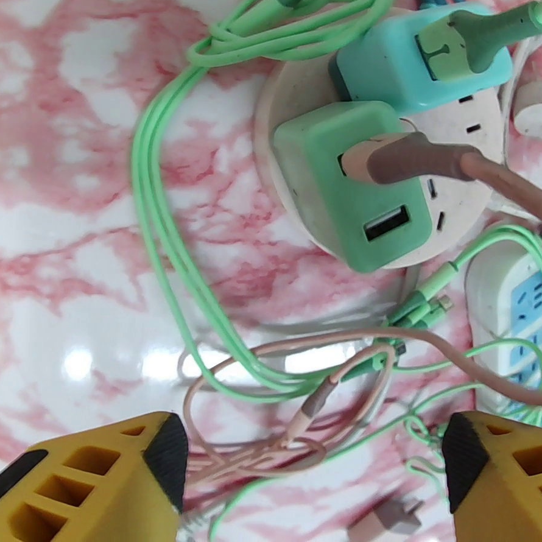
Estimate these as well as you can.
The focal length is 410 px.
**Question:** If a box is put right beside the green plug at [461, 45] on its right-hand side in the picture, is it horizontally closer to the green charger than the green plug is?
**Answer:** no

**Question:** If something struck the green plug on its left as seen in the photo, would the green plug move toward the middle or the edge of the frame?
**Answer:** the edge

**Question:** Would the centre of the photo get closer to the green charger if the green charger were nudged slightly leftward?
**Answer:** yes

**Question:** Trimming the image upward from its lower edge, which of the green charger or the green plug is the first to be trimmed off?
**Answer:** the green charger

